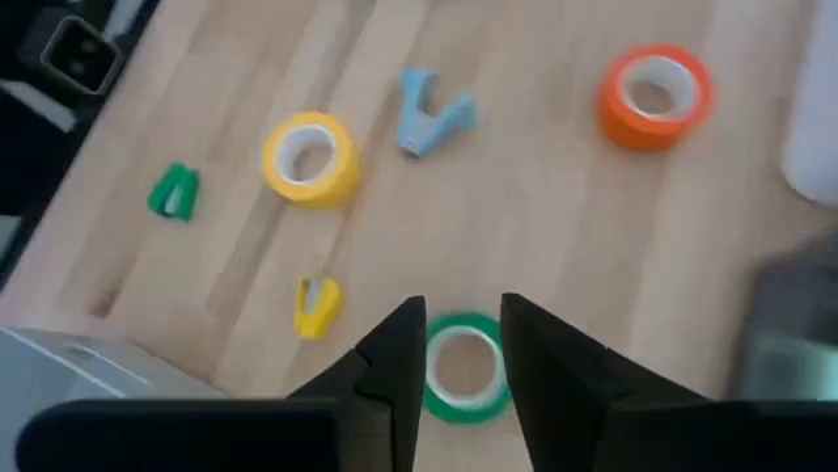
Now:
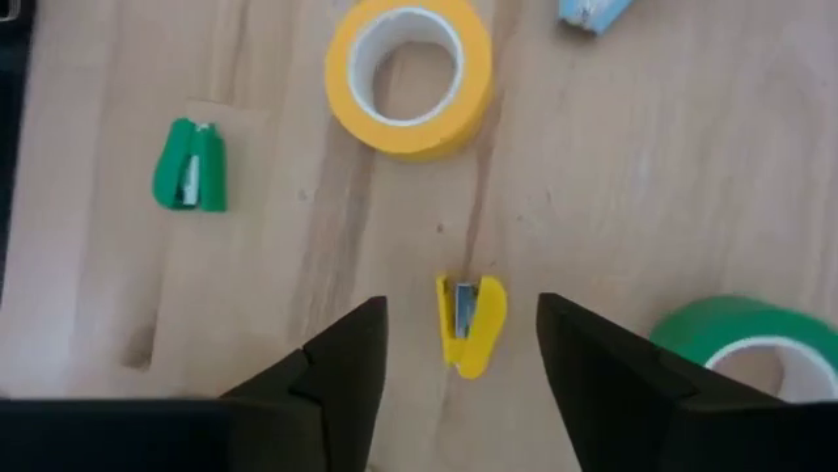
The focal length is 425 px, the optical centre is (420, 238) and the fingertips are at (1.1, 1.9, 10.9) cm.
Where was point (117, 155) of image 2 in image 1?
[131, 178]
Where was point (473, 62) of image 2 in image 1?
[340, 155]
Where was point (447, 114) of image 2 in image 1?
[321, 181]
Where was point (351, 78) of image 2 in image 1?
[276, 155]
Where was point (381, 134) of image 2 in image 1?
[286, 187]
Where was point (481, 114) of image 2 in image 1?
[344, 185]
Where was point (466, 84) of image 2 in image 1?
[336, 166]
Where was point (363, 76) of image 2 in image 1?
[286, 157]
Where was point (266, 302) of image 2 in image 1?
[198, 283]
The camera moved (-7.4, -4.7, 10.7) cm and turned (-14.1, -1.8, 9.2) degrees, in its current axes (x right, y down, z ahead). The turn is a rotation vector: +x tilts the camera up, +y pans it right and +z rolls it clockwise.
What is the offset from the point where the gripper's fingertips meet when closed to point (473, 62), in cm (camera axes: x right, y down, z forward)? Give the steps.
Same point in image 1: (340, 155)
Lens distortion: small
Without the rotation = (340, 155) rotated by (14.1, 1.8, -9.2) degrees = (326, 54)
Disparity in x = 326 - 473 = -147 px
Pixels from centre = 326 - 420 = -94 px
Depth = (focal length × move right - pixels from centre × move ahead) / disparity = (425 × (-7.4) - (-94) × 10.7) / (-147) = (-3145 - (-1005.8)) / (-147) = -2139.2 / (-147) = 14.6 cm
Right of the camera = (x - centre x) × depth / focal length = (473 - 420) × 14.6 / 425 = 1.8 cm
Down from the camera = (y - centre y) × depth / focal length = (62 - 238) × 14.6 / 425 = -6.0 cm
Offset = (right, down, depth) - fingertips = (1.8, -6.0, 14.6) - (1.1, 1.9, 10.9) = (0.7, -7.9, 3.7) cm
Is that point where the fingertips would close? no
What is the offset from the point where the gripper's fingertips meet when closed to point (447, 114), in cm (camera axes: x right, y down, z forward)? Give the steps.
Same point in image 1: (321, 181)
Lens distortion: small
Without the rotation = (321, 181) rotated by (14.1, 1.8, -9.2) degrees = (312, 87)
Disparity in x = 312 - 447 = -135 px
Pixels from centre = 312 - 420 = -108 px
Depth = (focal length × move right - pixels from centre × move ahead) / disparity = (425 × (-7.4) - (-108) × 10.7) / (-135) = (-3145 - (-1155.6)) / (-135) = -1989.4 / (-135) = 14.7 cm
Right of the camera = (x - centre x) × depth / focal length = (447 - 420) × 14.7 / 425 = 0.9 cm
Down from the camera = (y - centre y) × depth / focal length = (114 - 238) × 14.7 / 425 = -4.3 cm
Offset = (right, down, depth) - fingertips = (0.9, -4.3, 14.7) - (1.1, 1.9, 10.9) = (-0.2, -6.2, 3.8) cm
Is that point where the fingertips would close? no
